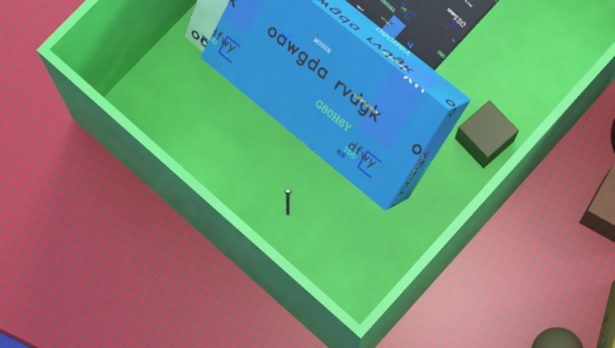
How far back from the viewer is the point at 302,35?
1.080 meters

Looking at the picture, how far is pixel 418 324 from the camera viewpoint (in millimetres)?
1203

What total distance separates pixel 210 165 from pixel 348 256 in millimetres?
131

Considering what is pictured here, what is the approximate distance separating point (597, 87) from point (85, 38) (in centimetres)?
37.7

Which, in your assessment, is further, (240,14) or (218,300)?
(218,300)

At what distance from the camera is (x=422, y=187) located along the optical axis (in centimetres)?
122.7

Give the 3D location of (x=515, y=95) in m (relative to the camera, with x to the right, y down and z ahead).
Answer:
(0.166, -0.063, 1.246)

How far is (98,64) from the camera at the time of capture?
3.880 feet

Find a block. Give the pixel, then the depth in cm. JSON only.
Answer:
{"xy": [486, 134], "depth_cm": 120.3}

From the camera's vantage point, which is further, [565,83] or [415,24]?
[565,83]

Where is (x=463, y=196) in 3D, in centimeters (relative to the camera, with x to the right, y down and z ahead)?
(12.3, 1.8, 122.5)

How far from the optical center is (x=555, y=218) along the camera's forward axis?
1.223 m

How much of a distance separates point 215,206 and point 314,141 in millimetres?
92

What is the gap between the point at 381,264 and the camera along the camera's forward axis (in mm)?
1212

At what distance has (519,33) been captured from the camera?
1259 millimetres

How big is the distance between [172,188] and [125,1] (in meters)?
0.141

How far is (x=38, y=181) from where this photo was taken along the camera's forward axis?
1.232 metres
